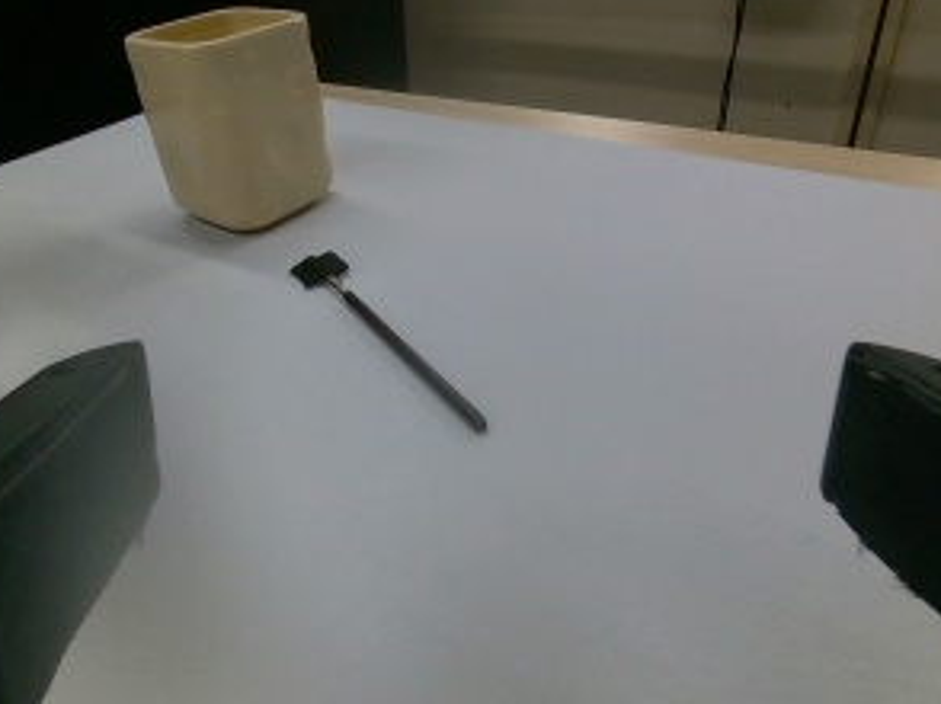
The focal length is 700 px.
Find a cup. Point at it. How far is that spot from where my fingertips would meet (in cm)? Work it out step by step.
Where the fingertips would meet: at (479, 359), depth ≈ 11.2 cm
Cup: at (225, 68), depth ≈ 35.7 cm
Forward = object depth - fingertip depth = 35.7 - 11.2 = 24.5 cm
Right of the fingertips ≈ -11.1 cm
Down from the fingertips ≈ -13.5 cm
Straight-line distance = √(forward² + right² + down²) = √(24.5² + (-11.1)² + (-13.5)²) = 30.1 cm
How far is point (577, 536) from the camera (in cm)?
21.0
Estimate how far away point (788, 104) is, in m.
1.361
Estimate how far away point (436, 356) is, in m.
0.293
